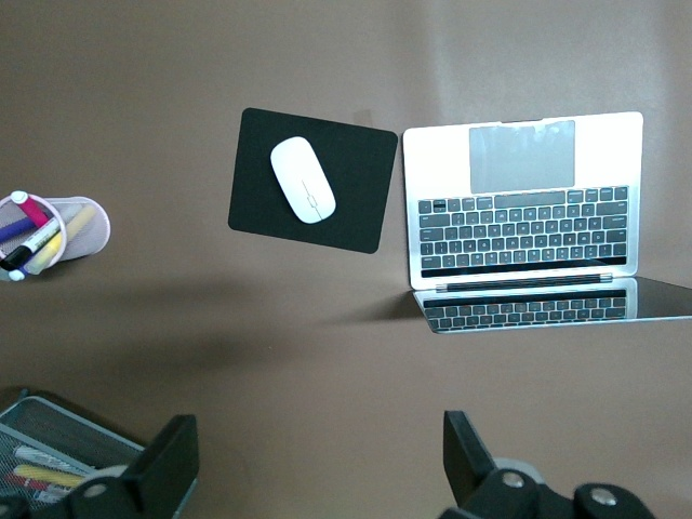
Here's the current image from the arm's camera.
> Is the silver laptop small enough across to fit a 13 cm opening? Yes or no?
no
> I want to know how far the marker @ x=20, y=197 is from the camera. Measure in centimetres.
46.8
> What's the depth of the silver laptop in this frame (centimetres)?
54.6
